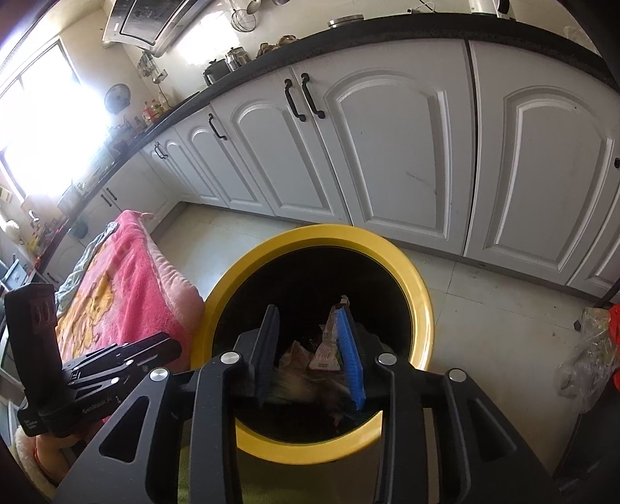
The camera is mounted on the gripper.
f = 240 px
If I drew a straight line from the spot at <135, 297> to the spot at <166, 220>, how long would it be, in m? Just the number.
1.780
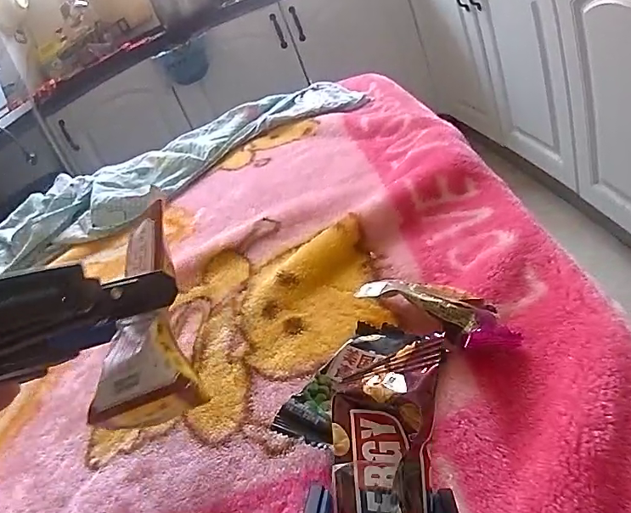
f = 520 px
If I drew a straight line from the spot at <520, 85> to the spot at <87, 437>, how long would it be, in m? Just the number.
1.264
